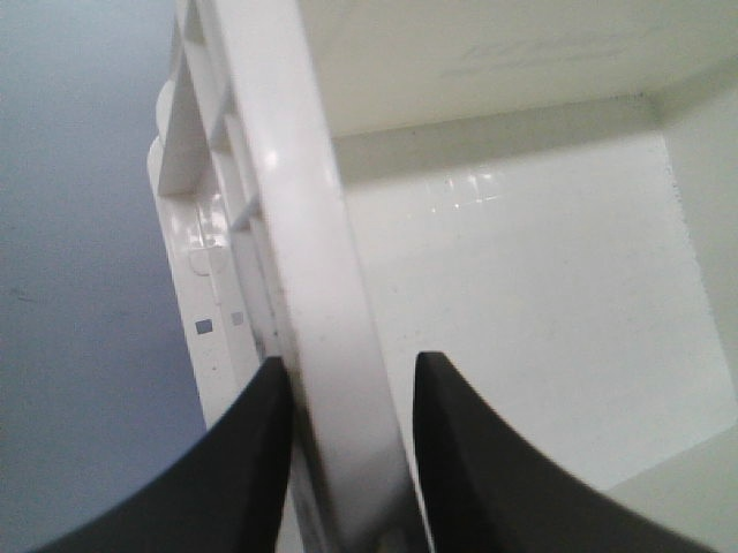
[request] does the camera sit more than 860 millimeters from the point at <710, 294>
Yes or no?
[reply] no
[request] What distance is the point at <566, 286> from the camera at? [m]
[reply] Somewhere near 0.391 meters.
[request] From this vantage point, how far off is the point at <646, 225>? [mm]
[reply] Its depth is about 426 millimeters.
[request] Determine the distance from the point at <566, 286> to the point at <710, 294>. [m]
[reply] Roughly 0.128 meters in a straight line.
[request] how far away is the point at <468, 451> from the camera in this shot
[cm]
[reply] 8.2 centimeters, roughly.
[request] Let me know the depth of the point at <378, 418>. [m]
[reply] Maybe 0.100 meters.
